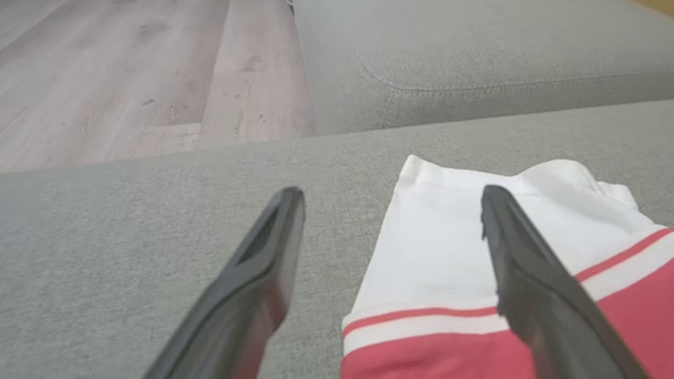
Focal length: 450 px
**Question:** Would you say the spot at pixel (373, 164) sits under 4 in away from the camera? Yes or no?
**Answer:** No.

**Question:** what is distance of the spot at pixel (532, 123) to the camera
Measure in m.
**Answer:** The depth is 0.32 m.

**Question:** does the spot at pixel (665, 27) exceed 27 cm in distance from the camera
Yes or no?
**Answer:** Yes.

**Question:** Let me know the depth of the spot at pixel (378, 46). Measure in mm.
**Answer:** Approximately 543 mm.

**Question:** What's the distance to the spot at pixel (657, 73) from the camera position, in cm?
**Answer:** Depth: 49 cm.

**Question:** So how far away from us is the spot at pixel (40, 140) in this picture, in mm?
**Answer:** 1078 mm or so.

